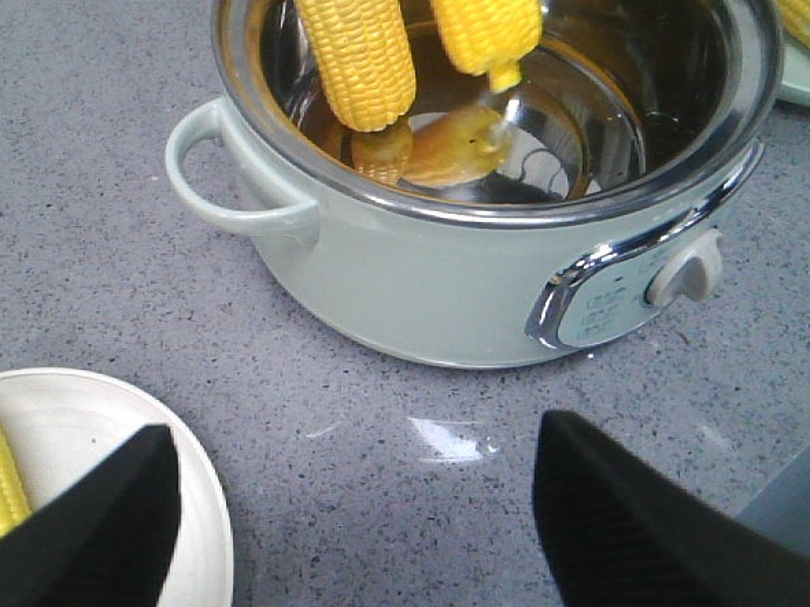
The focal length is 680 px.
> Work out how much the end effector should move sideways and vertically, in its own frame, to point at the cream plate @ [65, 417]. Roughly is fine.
14 cm left, then 11 cm down
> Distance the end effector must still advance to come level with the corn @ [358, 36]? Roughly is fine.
approx. 24 cm
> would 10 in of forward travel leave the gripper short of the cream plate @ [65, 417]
no
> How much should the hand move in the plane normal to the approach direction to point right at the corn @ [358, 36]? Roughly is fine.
1 cm right, then 7 cm up
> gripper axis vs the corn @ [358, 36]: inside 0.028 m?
no
